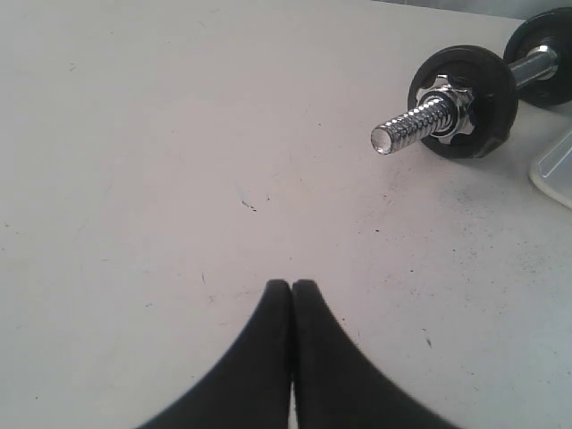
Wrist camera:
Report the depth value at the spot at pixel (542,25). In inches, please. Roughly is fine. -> About 17 in from the camera.
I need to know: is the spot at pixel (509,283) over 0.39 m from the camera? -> No.
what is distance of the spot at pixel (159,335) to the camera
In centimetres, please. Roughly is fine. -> The camera is 24 cm from the spot at pixel (159,335).
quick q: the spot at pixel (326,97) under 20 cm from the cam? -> No.
